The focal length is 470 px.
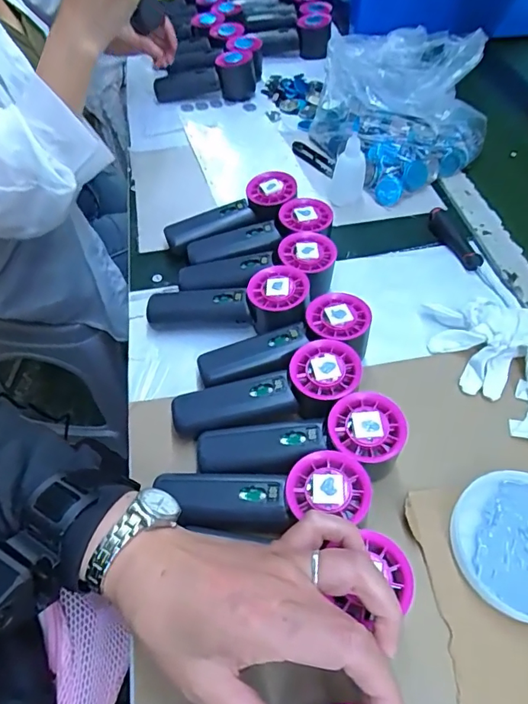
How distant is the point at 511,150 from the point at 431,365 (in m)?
0.436

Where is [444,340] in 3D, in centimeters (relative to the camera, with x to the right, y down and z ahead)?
(17.2, -1.1, 45.1)

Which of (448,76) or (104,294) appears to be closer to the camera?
(448,76)

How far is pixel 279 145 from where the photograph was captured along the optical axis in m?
0.682

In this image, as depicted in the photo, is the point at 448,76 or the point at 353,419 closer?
the point at 353,419

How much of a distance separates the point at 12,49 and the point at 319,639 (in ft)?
2.260

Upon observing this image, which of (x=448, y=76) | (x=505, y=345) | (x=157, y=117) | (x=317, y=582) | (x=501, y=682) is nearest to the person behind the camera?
(x=317, y=582)

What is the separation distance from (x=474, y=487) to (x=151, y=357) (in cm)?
30.3

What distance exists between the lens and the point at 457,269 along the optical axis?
1.730 ft

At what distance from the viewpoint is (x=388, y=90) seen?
2.051 ft

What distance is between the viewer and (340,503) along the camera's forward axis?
12.49 inches

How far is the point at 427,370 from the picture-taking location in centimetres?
44.1

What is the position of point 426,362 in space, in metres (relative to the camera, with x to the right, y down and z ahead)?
(0.153, 0.010, 0.447)

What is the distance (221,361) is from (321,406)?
0.335ft

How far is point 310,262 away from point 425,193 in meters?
0.236

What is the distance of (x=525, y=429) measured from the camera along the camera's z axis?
0.399 meters

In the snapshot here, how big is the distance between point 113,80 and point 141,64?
1.735 feet

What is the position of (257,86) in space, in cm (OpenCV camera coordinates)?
(-1.2, -45.0, 80.2)

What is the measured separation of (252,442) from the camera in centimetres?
36.7

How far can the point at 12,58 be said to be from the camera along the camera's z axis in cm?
56.6

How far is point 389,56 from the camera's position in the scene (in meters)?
0.678

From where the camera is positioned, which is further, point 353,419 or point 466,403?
point 466,403

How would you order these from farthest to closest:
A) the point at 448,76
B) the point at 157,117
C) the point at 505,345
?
the point at 157,117 → the point at 448,76 → the point at 505,345
